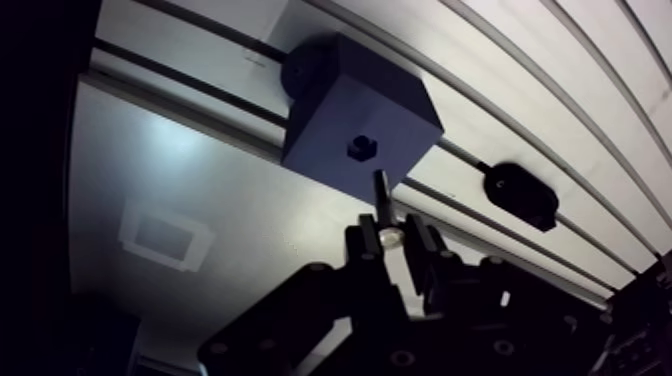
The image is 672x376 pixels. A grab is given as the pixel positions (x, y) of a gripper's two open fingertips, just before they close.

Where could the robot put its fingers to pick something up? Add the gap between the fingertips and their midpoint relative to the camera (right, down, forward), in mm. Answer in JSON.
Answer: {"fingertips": [[506, 220], [548, 166]], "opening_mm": 75, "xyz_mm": [201, 3, 338]}

